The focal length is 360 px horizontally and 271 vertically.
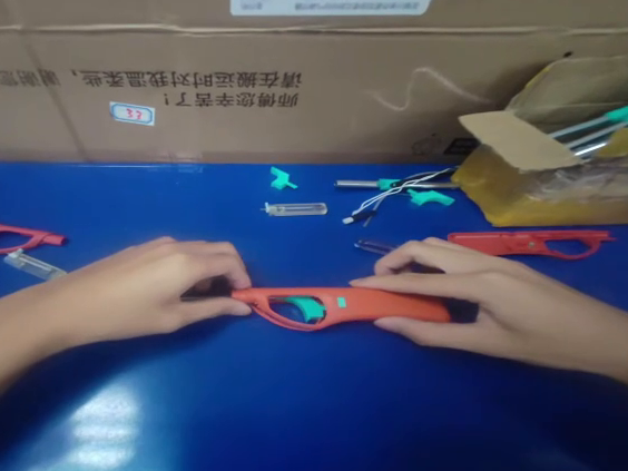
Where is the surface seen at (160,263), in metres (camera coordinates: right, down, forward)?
(-0.091, 0.022, 0.195)

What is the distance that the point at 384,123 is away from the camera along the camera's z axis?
1.285 ft

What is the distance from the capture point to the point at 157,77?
0.298m

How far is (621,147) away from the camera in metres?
0.308

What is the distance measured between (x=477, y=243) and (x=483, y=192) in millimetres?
76

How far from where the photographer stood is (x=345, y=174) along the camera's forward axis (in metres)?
0.413

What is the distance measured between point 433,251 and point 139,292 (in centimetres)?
19.8

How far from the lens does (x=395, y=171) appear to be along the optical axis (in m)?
0.434

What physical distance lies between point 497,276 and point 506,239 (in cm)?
16.1

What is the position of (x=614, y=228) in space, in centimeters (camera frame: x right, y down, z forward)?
(27.0, -0.8, 41.5)

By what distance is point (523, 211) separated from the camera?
14.83 inches

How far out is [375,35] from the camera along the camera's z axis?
30.3 cm

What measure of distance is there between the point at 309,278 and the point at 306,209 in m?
0.095

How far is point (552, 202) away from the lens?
0.373 m

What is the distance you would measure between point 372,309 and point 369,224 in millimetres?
132

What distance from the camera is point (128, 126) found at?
13.43 inches

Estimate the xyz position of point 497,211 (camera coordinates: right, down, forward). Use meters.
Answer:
(0.167, -0.030, 0.394)
